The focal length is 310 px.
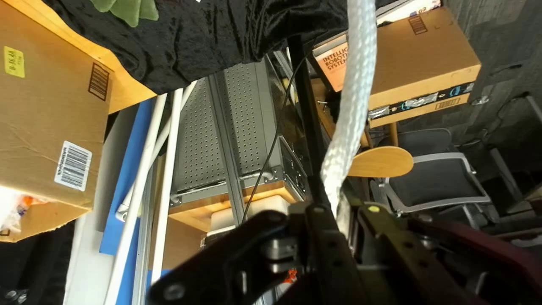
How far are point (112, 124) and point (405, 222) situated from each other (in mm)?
1108

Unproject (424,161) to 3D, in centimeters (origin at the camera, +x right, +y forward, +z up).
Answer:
(96.9, 197.9, -4.7)

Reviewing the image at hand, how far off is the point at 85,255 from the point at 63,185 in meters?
0.926

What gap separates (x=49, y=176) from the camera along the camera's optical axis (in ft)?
1.578

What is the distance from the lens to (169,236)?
1335mm

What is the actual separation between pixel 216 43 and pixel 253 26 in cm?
8.6

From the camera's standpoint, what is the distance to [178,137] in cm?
148.2

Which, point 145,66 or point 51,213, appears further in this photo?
point 145,66

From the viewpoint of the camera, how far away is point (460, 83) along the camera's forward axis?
3.212ft

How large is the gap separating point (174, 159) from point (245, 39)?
92.3cm

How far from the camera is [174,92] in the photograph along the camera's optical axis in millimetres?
1366

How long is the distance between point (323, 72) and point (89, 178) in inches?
39.13

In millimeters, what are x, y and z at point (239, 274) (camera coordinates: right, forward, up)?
(-11, 107, -42)

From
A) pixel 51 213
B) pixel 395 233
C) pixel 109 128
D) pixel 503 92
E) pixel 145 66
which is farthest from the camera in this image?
pixel 503 92

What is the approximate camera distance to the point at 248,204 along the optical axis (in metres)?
1.167

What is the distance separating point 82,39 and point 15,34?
0.106m

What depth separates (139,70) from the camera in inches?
26.31

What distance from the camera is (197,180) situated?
4.293 feet

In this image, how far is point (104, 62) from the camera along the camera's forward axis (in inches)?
25.64

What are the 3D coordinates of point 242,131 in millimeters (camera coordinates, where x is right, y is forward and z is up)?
(-131, 1382, 99)

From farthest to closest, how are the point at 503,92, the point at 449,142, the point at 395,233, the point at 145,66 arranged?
the point at 503,92
the point at 449,142
the point at 145,66
the point at 395,233

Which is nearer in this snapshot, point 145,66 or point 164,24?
point 164,24
